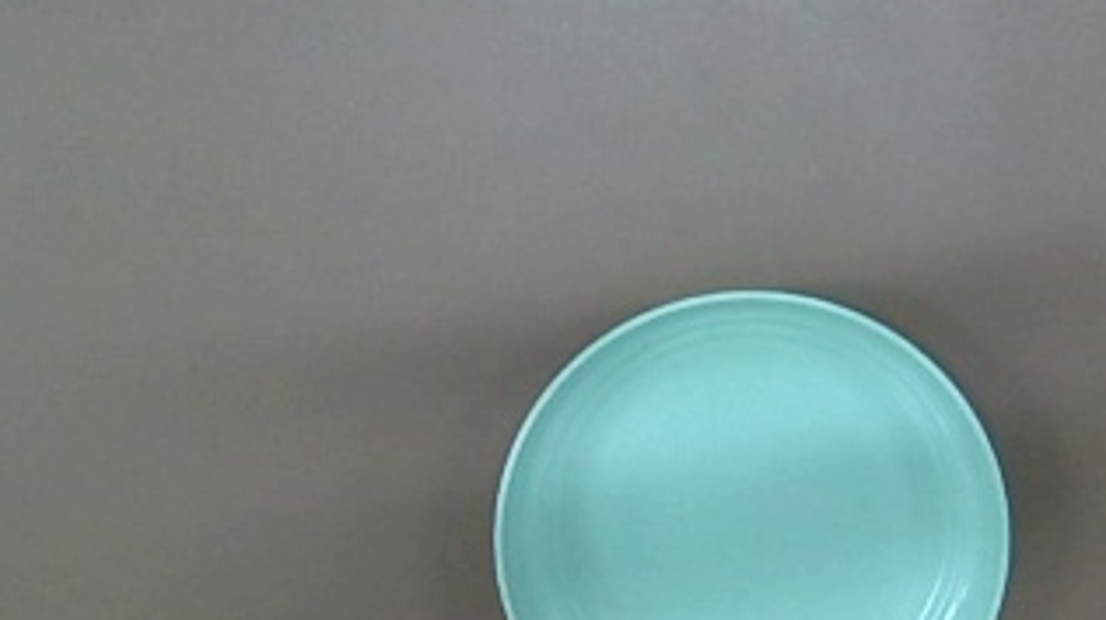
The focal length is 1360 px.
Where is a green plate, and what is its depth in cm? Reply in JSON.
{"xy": [757, 506], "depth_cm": 54.1}
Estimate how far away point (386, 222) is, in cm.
53.3
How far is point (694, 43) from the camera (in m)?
0.524
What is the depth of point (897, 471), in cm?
53.6
